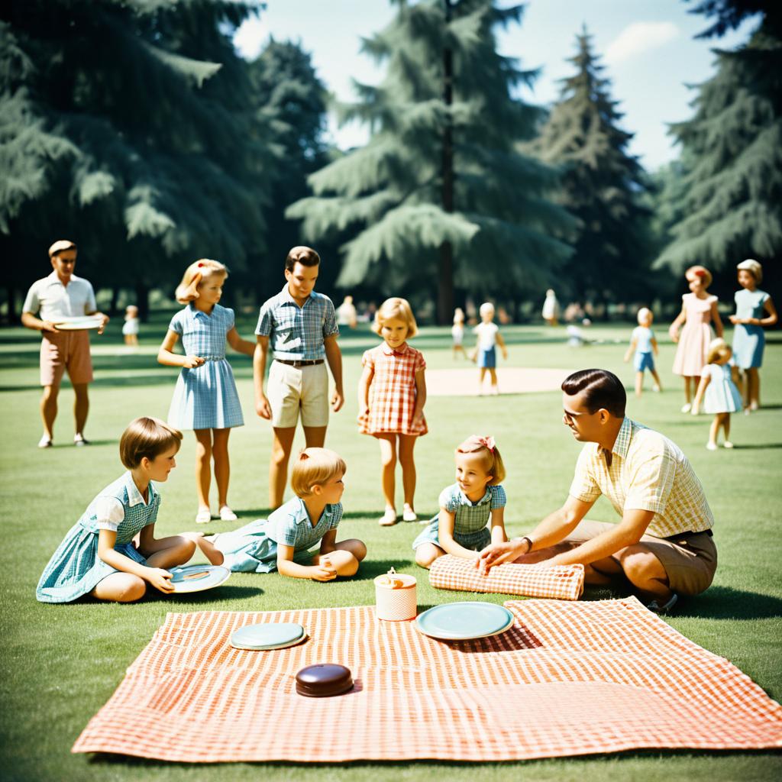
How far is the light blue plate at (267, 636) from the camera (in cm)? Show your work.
Endpoints: (230, 637), (306, 635)
Actual size ≈ 33.3 cm
Apparent size = √((306 − 230)² + (637 − 635)²) = 76 px
Focal length ≈ 830 px
Distance = focal length × actual size / apparent size = 830 × 33.3 / 76 = 363.7 cm
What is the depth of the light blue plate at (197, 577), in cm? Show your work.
Endpoints: (170, 581), (230, 575)
Actual size ≈ 32.2 cm
Apparent size = √((230 − 170)² + (581 − 575)²) = 60 px
Distance = focal length × actual size / apparent size = 830 × 32.2 / 60 = 445.4 cm
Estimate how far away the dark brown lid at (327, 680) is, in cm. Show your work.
Endpoints: (295, 682), (353, 679)
Actual size ≈ 21.6 cm
Apparent size = √((353 − 295)² + (682 − 679)²) = 58 px
Distance = focal length × actual size / apparent size = 830 × 21.6 / 58 = 309.1 cm
